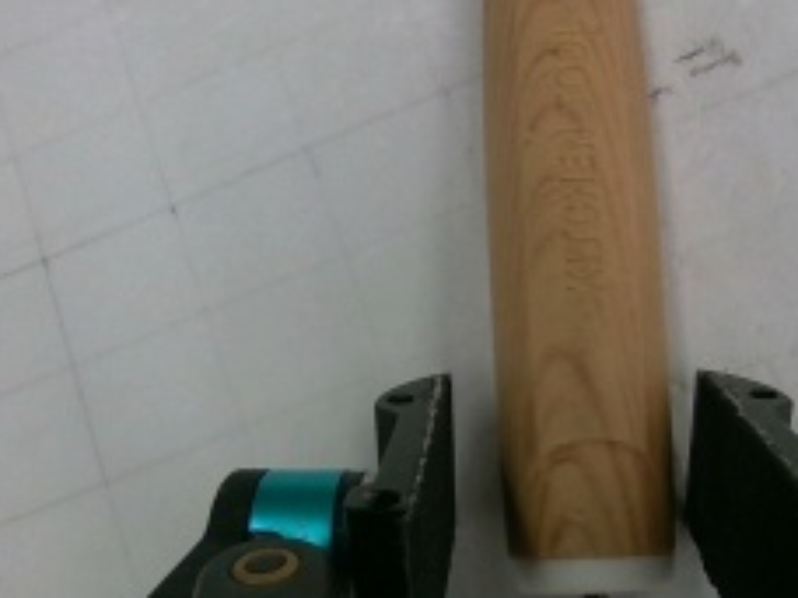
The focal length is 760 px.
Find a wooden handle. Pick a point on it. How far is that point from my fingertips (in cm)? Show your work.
Where the fingertips would meet: pixel (556, 452), depth: about 11.2 cm
Wooden handle: pixel (572, 183), depth: about 9.8 cm
Forward = object depth - fingertip depth = 9.8 - 11.2 = -1.4 cm
Right of the fingertips: about 0.1 cm
Down from the fingertips: about -3.6 cm
Straight-line distance = sqrt(forward^2 + right^2 + down^2) = sqrt((-1.4)^2 + 0.1^2 + (-3.6)^2) = 3.9 cm
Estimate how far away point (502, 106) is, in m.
0.105
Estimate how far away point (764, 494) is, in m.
0.073
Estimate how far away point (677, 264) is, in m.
0.112
